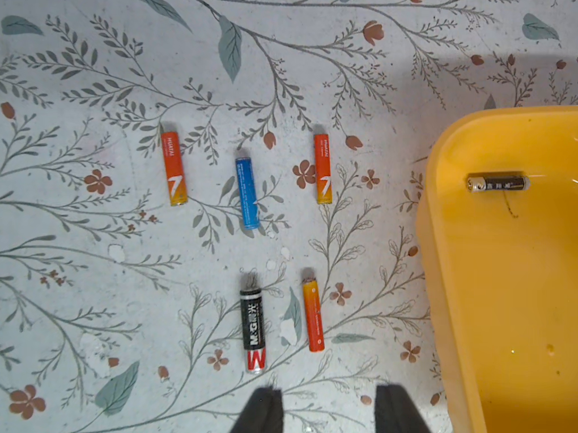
1. How much further along its pointing direction must the tool tip go to reach the level of the blue battery at x=249, y=209?
146 mm.
2. The small orange battery at x=310, y=287 — left of the gripper or not? Return a boolean.
True
3. Measure the sideways offset of the blue battery at x=249, y=209 from the jaws.
57 mm left.
